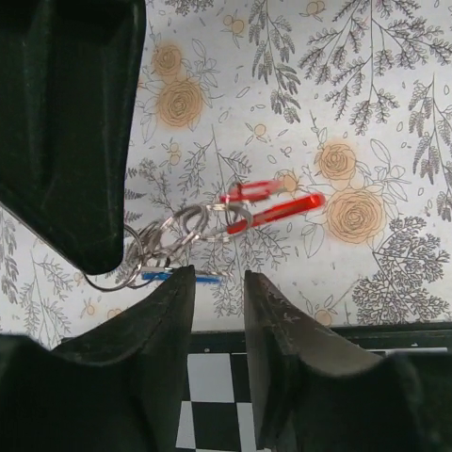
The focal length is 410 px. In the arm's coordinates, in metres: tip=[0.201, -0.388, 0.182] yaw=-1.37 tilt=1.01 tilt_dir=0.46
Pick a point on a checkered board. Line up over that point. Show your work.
Checkered board: pixel (215, 430)
Going straight down, the gripper lands at: (301, 273)
Error right in the picture ≈ -0.062 m
Error up in the picture ≈ -0.118 m
Picture right, in the arm's axes = (cos(yaw), sin(yaw)) = (cos(-1.37), sin(-1.37)) = (0.199, -0.980)
Picture up, in the arm's axes = (-sin(yaw), cos(yaw)) = (0.980, 0.199)
Move = error right * picture right + error up * picture up = -0.062 * (0.199, -0.980) + (-0.118) * (0.980, 0.199) = (-0.128, 0.037) m
New position = tip + move = (0.201, -0.388) + (-0.128, 0.037) = (0.073, -0.351) m
Length of the move = sqrt((-0.128)^2 + 0.037^2) = 0.133 m
Lined up before the move (within 0.02 m)? 0.133 >= 0.02, so no
